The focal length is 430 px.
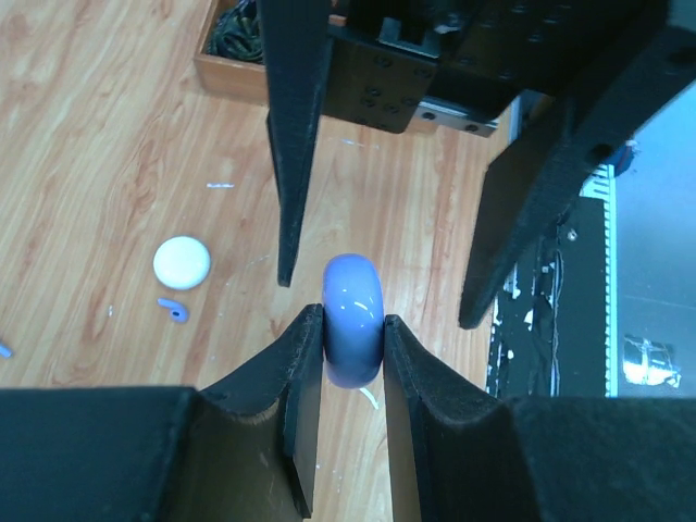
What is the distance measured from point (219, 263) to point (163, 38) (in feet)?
0.928

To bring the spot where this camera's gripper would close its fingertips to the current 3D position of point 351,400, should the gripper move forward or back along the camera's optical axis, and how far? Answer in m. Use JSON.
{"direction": "forward", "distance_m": 0.231}

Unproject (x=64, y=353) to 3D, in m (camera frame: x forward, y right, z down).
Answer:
(0.367, -0.253, 0.078)

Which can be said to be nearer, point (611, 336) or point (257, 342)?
point (257, 342)

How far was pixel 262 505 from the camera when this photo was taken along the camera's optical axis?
0.065m

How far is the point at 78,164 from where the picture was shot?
42.2 cm

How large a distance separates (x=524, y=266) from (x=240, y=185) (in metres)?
0.305

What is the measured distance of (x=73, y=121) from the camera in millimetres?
436

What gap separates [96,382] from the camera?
14.27 inches

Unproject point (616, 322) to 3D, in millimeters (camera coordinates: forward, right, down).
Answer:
(429, 266, 59)

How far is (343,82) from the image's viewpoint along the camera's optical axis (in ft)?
0.528

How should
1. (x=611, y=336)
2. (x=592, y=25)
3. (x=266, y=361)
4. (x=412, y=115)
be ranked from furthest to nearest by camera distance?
(x=611, y=336) → (x=412, y=115) → (x=592, y=25) → (x=266, y=361)

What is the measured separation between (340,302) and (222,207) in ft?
1.058

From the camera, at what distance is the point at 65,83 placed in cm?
44.9

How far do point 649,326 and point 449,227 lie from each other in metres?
0.229

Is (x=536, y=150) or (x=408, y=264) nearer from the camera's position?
(x=536, y=150)

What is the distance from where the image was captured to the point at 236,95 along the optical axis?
18.14 inches

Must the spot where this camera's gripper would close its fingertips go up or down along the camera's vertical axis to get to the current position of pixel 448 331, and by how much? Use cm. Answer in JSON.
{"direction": "down", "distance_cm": 4.5}

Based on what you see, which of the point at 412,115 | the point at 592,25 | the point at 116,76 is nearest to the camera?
the point at 592,25

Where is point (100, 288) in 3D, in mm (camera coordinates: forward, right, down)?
(387, -234, 22)

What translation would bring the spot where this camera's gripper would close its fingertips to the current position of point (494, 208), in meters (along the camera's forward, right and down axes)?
(0.020, 0.057, -0.041)

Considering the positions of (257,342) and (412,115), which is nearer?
(412,115)

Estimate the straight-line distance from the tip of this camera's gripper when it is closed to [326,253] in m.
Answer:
0.275

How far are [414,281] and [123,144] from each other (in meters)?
0.330

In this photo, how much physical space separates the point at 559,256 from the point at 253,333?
1.049 feet

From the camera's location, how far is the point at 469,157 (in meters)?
0.475

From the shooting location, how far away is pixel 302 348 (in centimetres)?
10.2
